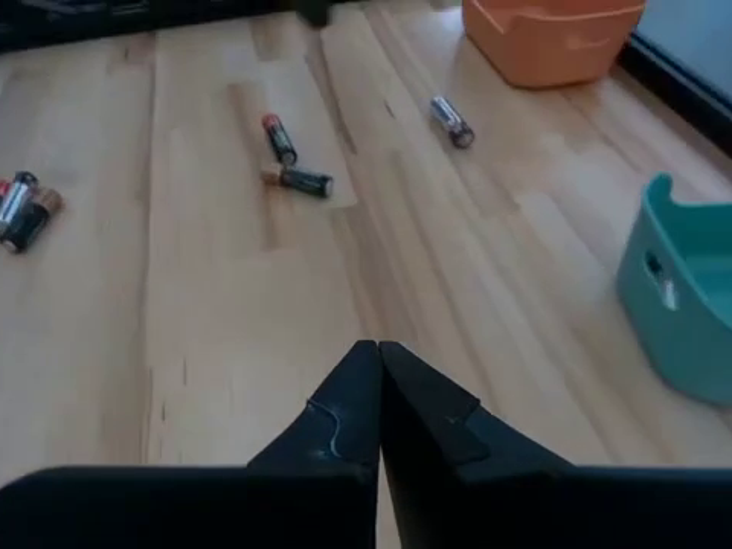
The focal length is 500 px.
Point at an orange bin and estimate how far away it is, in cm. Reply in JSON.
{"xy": [549, 35], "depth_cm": 35.3}
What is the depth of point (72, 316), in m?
0.273
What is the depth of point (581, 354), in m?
0.240
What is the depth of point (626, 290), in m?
0.244
